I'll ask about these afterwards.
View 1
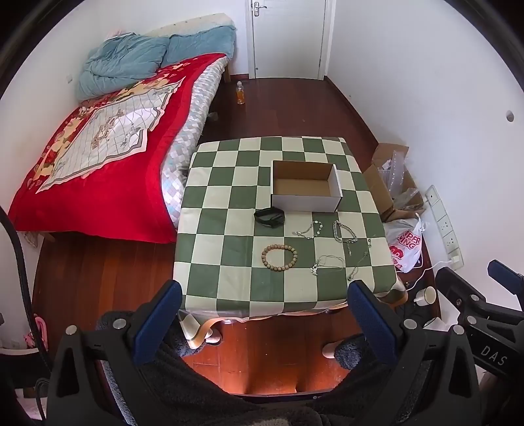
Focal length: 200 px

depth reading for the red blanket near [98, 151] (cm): 67.0
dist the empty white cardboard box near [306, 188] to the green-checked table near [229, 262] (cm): 29.8
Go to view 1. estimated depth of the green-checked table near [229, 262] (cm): 46.1
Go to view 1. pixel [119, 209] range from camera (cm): 59.8
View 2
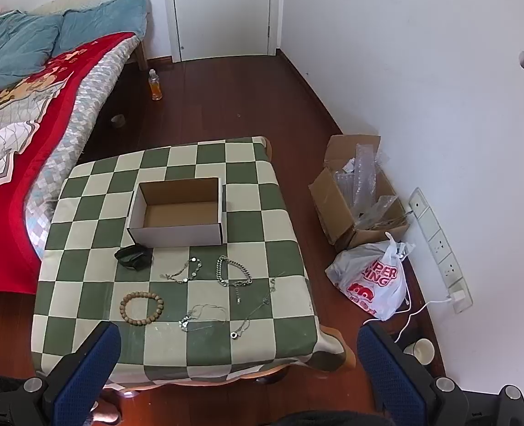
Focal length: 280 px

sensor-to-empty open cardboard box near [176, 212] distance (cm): 58.9
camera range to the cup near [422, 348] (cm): 72.4
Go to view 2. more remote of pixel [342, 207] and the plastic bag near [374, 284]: pixel [342, 207]
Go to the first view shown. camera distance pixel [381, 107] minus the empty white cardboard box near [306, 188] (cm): 52.2
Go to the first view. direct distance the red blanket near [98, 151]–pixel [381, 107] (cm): 176.3
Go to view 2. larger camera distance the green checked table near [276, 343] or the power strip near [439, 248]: power strip
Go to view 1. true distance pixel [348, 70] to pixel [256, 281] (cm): 204.6
